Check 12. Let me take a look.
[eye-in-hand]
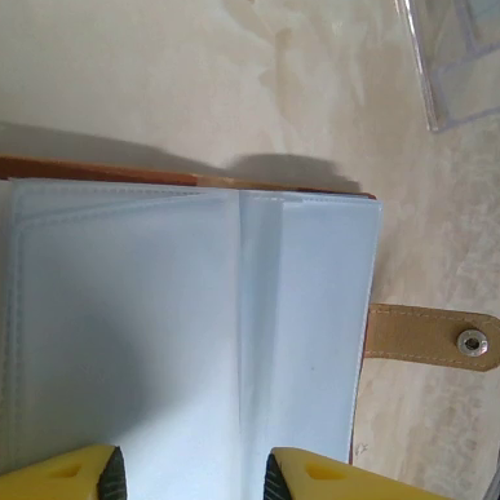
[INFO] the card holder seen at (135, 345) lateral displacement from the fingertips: 10 millimetres left
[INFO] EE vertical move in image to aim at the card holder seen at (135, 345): up
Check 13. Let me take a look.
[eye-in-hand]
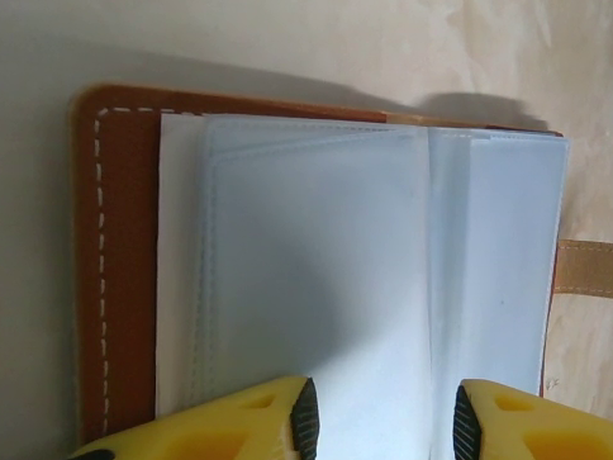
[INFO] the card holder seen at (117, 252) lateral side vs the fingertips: left
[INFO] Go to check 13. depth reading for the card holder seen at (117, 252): 68 millimetres
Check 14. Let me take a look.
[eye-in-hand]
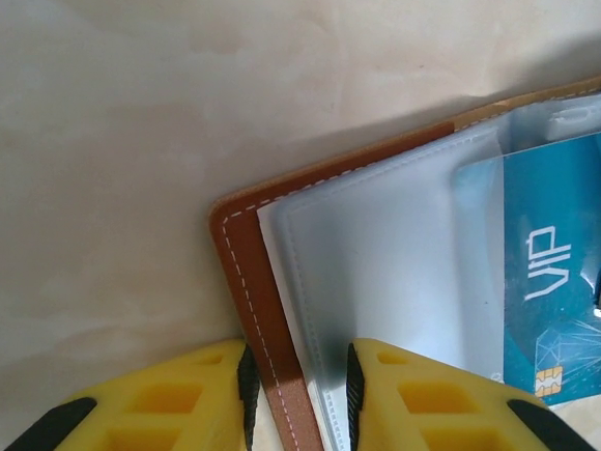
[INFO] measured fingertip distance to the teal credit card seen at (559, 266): 70 millimetres
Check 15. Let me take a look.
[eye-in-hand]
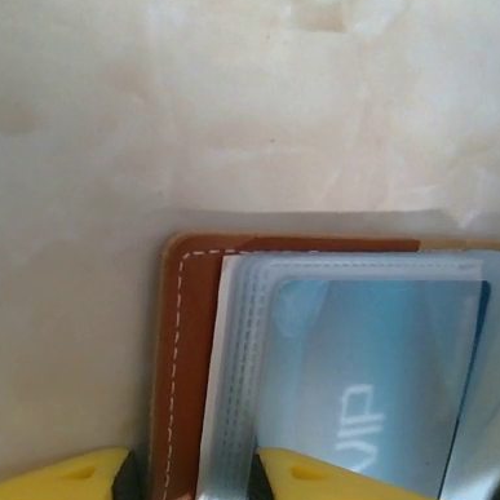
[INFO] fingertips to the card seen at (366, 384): 37 millimetres
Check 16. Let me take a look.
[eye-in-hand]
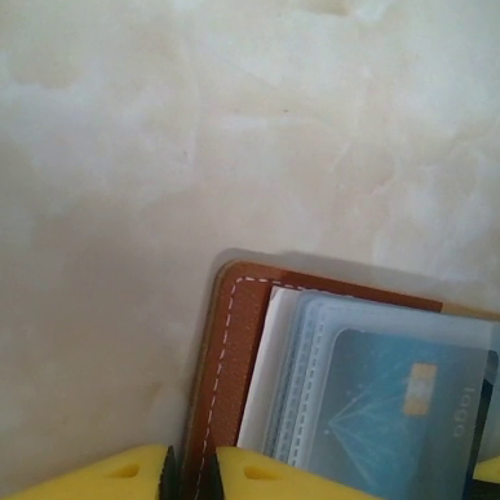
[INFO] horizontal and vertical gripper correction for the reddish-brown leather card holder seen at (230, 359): 7 millimetres right, then 19 millimetres up
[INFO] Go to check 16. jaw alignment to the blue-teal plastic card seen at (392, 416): 40 millimetres right, then 3 millimetres up
